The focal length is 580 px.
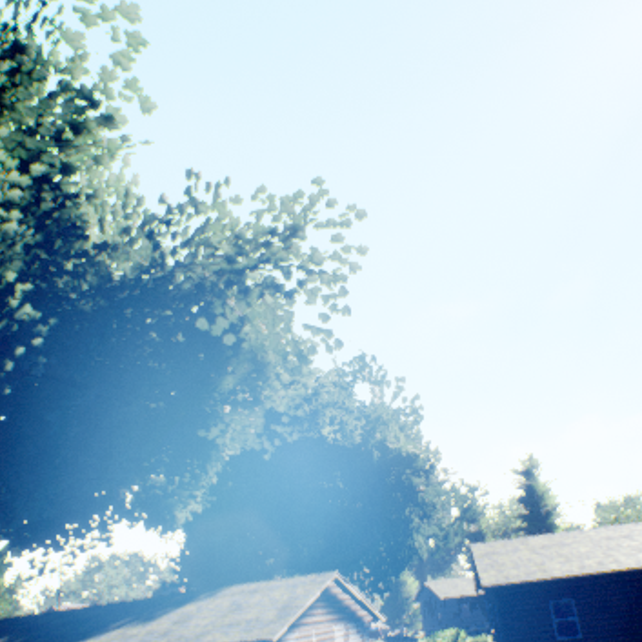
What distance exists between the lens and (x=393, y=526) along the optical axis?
4424 centimetres

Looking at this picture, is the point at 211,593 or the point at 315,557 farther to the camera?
the point at 315,557

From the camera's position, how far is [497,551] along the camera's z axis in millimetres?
26706

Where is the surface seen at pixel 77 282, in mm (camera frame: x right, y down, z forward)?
(-8110, -1068, 20409)

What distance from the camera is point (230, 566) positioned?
4037 centimetres

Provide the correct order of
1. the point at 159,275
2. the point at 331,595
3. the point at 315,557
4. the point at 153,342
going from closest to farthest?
the point at 159,275 → the point at 153,342 → the point at 331,595 → the point at 315,557

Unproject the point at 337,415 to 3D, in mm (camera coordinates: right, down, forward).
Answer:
(999, 5819, 34222)

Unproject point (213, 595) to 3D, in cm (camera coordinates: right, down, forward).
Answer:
(-479, 1227, 2441)

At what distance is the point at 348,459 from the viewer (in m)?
38.8

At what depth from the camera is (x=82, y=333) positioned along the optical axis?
20451mm

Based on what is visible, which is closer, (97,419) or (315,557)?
(97,419)

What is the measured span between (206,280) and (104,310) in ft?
11.0

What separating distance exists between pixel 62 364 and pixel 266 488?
19.4m

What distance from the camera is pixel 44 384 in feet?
64.1

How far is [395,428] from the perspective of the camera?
40206mm

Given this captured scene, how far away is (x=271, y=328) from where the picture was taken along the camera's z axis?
1689 cm

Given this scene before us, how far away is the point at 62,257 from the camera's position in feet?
60.5

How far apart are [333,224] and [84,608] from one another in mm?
23506

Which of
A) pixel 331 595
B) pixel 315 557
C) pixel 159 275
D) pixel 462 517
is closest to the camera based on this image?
pixel 159 275

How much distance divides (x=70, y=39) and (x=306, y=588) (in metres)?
20.6

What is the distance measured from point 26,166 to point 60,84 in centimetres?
249

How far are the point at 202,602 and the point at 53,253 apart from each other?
15.8 meters
